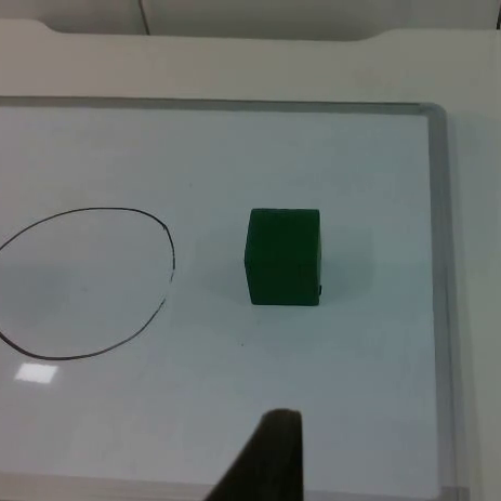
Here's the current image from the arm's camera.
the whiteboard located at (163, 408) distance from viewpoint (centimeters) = 42.1
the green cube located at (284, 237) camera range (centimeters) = 43.9
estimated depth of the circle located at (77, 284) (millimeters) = 490
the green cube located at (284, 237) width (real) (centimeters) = 5.0
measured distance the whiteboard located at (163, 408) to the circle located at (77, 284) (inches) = 5.2
